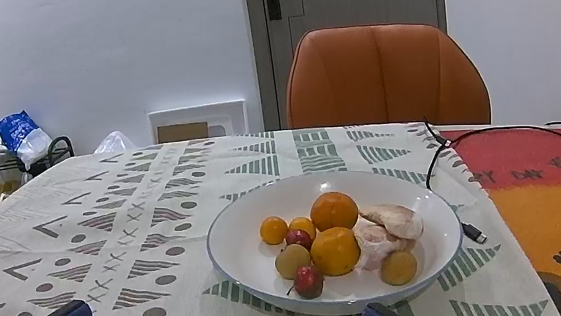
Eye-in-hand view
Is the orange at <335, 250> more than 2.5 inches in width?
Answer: No.
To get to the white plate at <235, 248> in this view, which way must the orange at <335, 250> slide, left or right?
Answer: Left.
